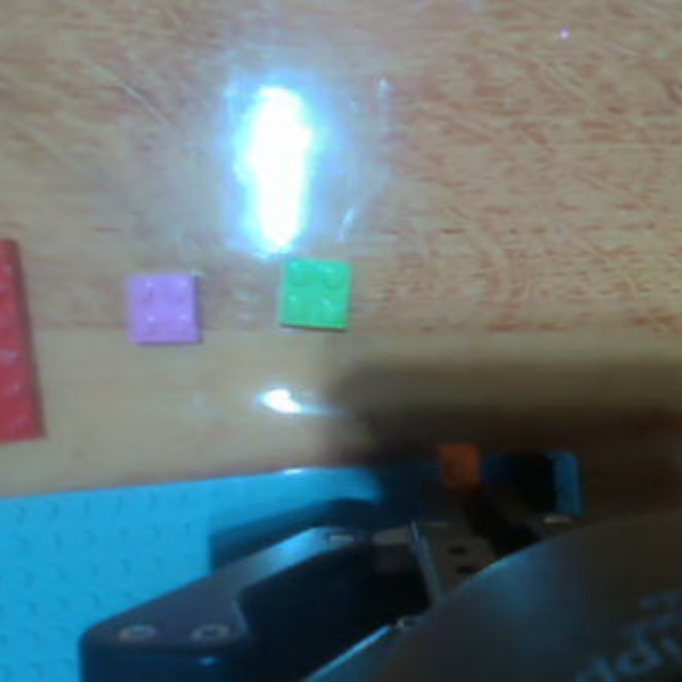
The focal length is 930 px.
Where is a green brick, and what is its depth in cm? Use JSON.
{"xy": [316, 281], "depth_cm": 22.5}
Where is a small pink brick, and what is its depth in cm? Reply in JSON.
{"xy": [161, 293], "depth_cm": 22.3}
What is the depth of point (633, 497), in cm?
23.5
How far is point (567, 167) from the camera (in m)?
0.230
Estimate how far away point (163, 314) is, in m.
0.223
